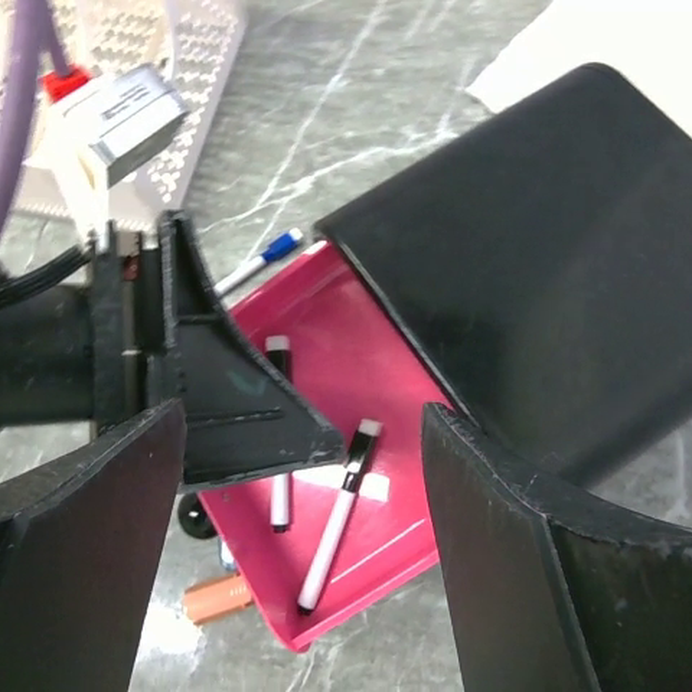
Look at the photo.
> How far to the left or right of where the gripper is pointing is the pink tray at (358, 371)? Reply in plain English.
The TCP must translate sideways to align with the pink tray at (358, 371), by 2.7 cm to the right.
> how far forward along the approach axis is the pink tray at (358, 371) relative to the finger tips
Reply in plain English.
The fingertips would come level with the pink tray at (358, 371) after a forward move of 11.6 cm.
